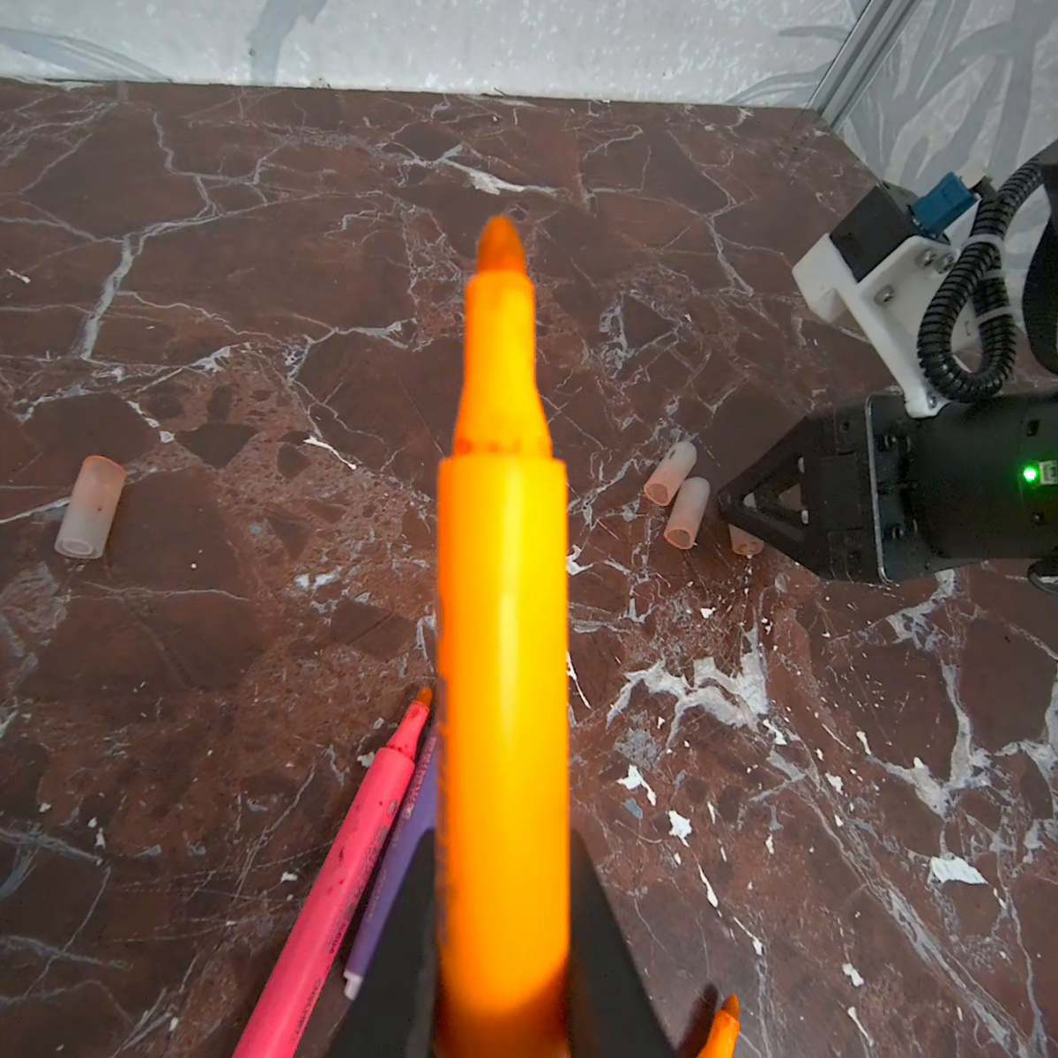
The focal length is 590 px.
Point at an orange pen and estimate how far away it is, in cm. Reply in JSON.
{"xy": [500, 475], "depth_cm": 6.2}
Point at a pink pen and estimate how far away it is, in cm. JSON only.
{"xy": [311, 960], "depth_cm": 6.8}
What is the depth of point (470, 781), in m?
0.06
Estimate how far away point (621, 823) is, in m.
0.23
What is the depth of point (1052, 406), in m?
0.19
